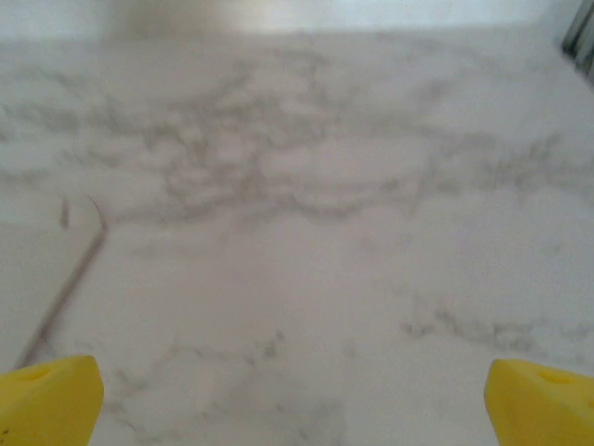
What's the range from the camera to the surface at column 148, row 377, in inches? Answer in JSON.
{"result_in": 7.4}
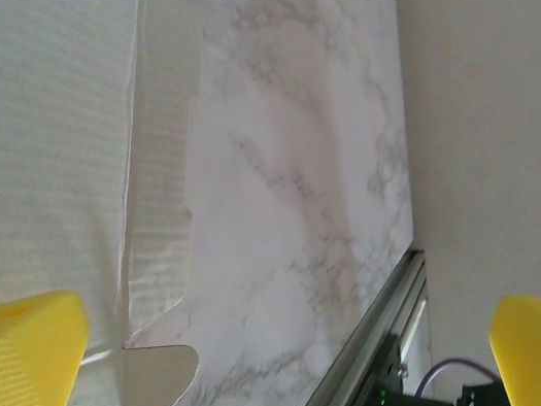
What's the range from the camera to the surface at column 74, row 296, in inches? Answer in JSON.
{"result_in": 3.7}
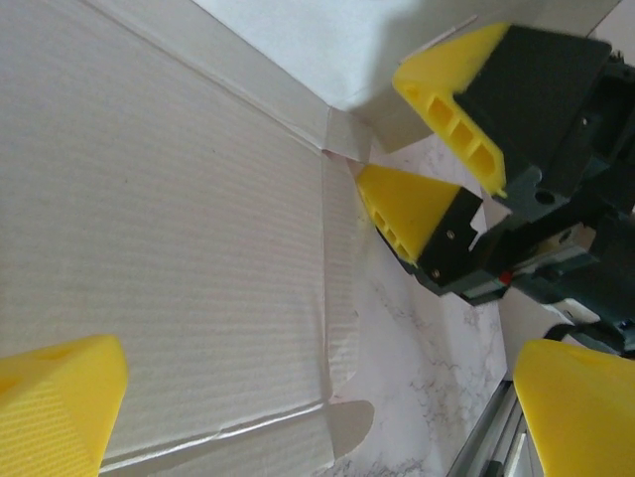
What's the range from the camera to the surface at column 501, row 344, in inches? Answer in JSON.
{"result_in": 20.8}
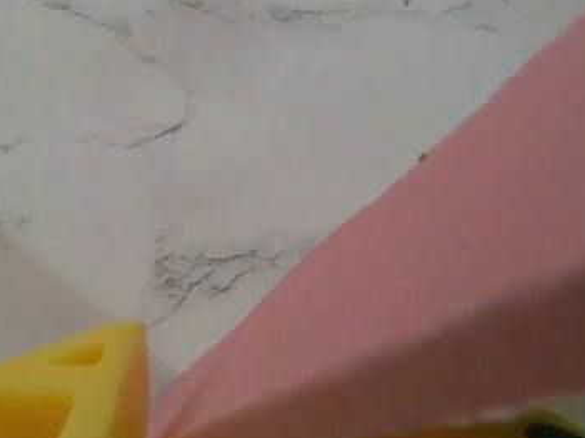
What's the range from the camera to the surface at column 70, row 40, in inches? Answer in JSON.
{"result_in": 6.4}
